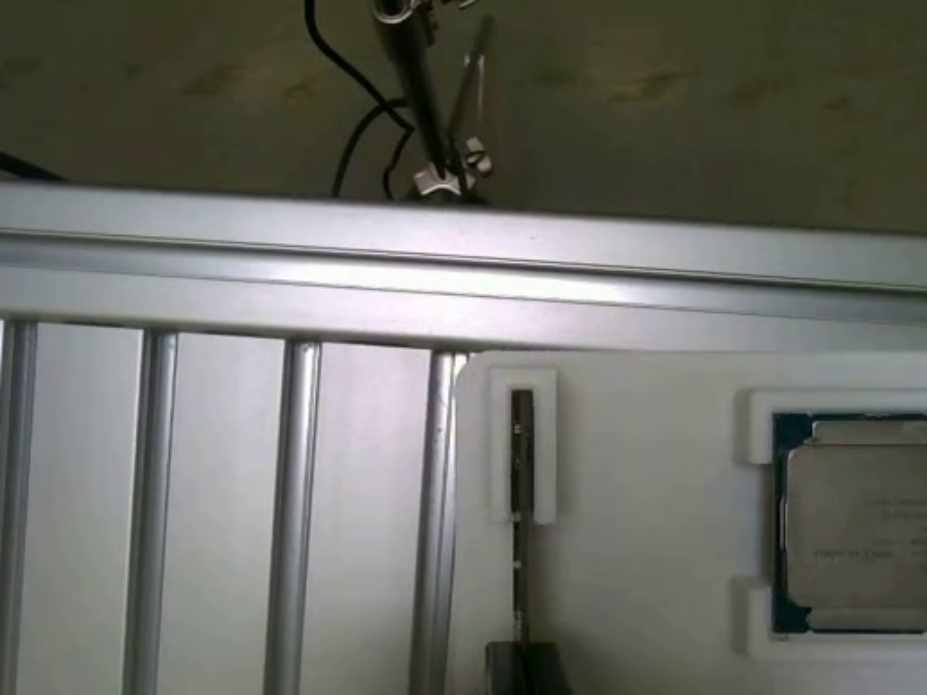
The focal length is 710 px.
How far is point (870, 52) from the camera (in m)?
1.036
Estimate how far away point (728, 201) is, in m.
1.029
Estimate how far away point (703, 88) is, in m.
1.041
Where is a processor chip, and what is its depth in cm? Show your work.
Location: (874, 489)
Edge pixels: (872, 630), (874, 414)
Apparent size = √((874 − 872)² + (630 − 414)²) = 216 px
Actual size ≈ 5.1 cm
Depth = focal length × actual size ÷ apparent size = 710 × 5.1 ÷ 216 = 16.8 cm
